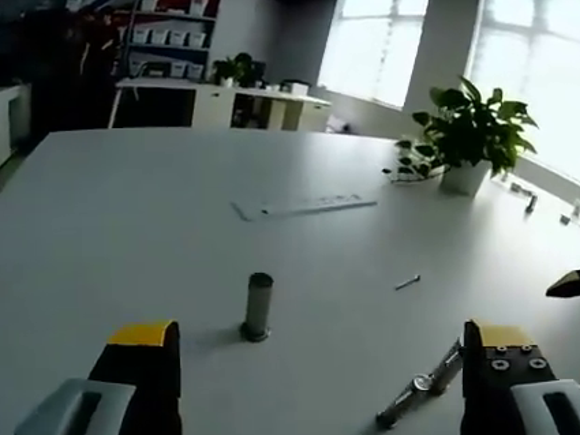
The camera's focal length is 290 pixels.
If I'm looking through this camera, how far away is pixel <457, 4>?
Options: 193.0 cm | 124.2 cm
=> 193.0 cm
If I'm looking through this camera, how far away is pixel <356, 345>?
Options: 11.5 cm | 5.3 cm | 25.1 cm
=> 25.1 cm
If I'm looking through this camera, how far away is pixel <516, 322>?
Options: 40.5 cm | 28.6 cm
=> 28.6 cm
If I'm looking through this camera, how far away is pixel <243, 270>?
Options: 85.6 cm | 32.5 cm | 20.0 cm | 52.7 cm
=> 32.5 cm
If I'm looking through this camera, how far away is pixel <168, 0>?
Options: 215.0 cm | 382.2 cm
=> 382.2 cm
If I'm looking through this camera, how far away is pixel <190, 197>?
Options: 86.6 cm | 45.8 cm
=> 45.8 cm
